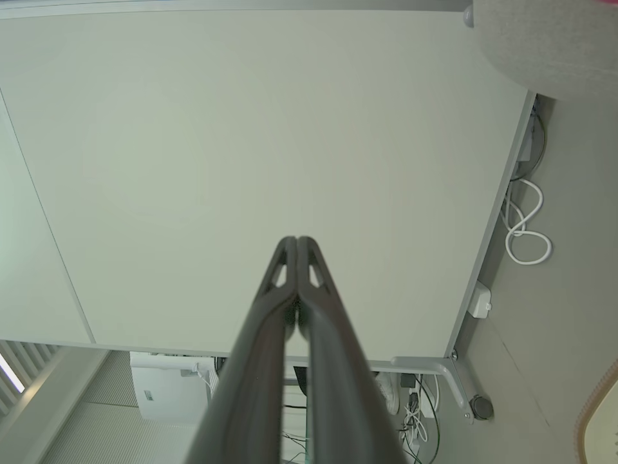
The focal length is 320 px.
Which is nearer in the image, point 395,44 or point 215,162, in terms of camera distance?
point 395,44

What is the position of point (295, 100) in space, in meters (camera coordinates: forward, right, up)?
(0.662, -0.030, 0.278)

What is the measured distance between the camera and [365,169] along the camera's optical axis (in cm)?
73.4

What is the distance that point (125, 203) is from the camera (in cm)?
77.8

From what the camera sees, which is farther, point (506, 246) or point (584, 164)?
point (506, 246)

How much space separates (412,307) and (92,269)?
3.067 feet

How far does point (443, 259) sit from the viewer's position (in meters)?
0.853

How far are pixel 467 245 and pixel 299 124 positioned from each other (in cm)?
53.0

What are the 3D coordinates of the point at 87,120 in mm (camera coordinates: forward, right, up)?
(679, -498, 249)

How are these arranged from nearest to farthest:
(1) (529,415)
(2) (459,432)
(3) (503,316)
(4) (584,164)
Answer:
(4) (584,164)
(1) (529,415)
(3) (503,316)
(2) (459,432)

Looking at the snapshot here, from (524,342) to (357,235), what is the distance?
0.479 m

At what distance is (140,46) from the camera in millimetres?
609

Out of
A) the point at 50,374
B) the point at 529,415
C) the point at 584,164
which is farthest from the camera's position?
the point at 50,374

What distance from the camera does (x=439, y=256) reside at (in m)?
0.847

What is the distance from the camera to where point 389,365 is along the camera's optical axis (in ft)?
3.372

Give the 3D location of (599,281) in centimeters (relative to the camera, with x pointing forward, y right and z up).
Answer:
(56.6, 52.9, -9.1)

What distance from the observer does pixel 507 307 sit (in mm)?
836

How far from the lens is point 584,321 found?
598 mm

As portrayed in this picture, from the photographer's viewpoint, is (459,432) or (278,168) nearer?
(278,168)

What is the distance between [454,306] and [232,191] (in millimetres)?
710

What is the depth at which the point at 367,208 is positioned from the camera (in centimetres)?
78.2

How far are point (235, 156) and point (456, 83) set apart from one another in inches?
19.52

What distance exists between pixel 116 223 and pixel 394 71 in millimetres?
762
